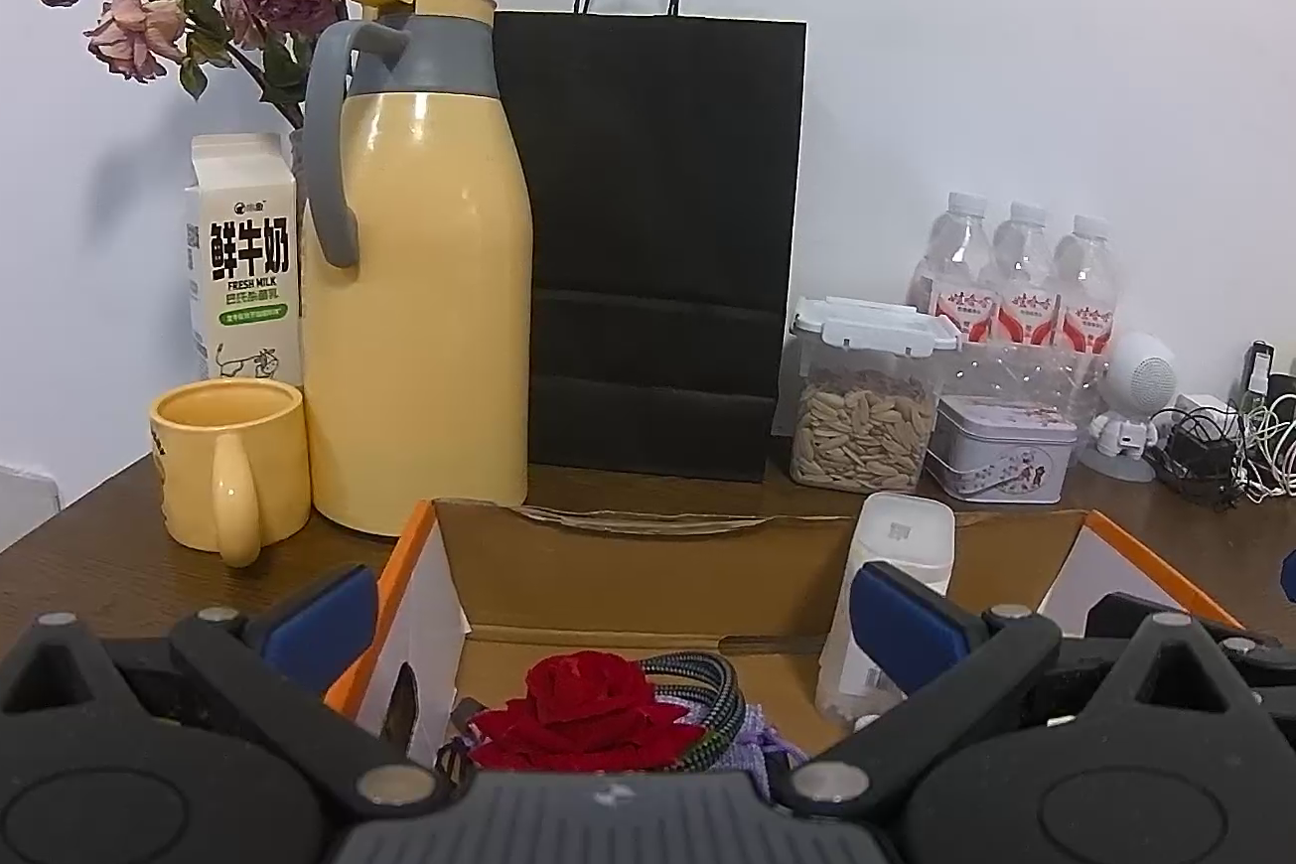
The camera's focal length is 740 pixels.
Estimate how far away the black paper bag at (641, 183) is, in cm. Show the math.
Physical span ≈ 32.5 cm
Edge pixels: (624, 471), (652, 15)
Apparent span = √((652 - 624)² + (471 - 15)²) = 457 px
Distance from the camera = focal length · physical span / apparent span = 740 · 32.5 / 457 = 52.6 cm
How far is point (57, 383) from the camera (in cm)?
69.1
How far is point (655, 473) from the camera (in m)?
0.534
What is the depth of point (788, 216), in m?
0.483
